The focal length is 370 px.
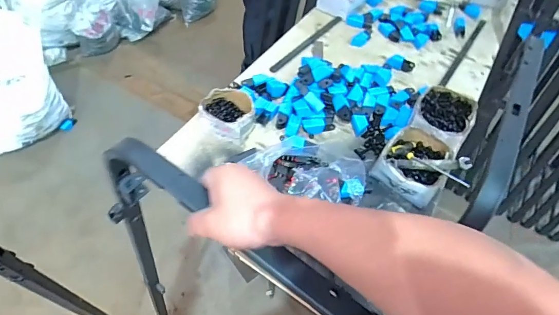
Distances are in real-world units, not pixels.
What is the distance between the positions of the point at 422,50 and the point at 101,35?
1.949 metres

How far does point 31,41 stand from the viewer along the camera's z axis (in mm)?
1728

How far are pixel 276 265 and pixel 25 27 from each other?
1939mm

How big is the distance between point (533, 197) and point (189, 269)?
6.619ft

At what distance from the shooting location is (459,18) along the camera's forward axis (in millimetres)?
1487

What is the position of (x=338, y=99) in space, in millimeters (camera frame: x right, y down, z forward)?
(160, -159, 995)

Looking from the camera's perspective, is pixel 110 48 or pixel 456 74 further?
pixel 110 48

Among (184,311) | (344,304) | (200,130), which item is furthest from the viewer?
(184,311)

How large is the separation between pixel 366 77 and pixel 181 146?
58.4 centimetres

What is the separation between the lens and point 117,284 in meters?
1.464

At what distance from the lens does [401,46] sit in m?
1.327

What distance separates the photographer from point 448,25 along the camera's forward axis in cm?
146.6

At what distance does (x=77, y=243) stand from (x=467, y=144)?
1.478 meters

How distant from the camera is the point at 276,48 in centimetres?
115.6

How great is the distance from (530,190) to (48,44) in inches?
121.53

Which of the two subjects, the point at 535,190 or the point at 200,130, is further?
the point at 535,190

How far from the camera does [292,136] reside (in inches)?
36.41

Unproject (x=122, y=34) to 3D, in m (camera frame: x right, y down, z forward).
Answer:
(-1.076, -0.844, 2.504)

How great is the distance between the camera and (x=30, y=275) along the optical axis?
0.463m

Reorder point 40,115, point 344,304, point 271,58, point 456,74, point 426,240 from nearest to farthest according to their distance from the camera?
point 426,240 → point 344,304 → point 271,58 → point 456,74 → point 40,115

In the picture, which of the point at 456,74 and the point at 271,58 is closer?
the point at 271,58

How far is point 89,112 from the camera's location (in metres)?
2.040

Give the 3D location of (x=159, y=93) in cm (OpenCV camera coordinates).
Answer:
(-69.5, -37.1, 211.6)
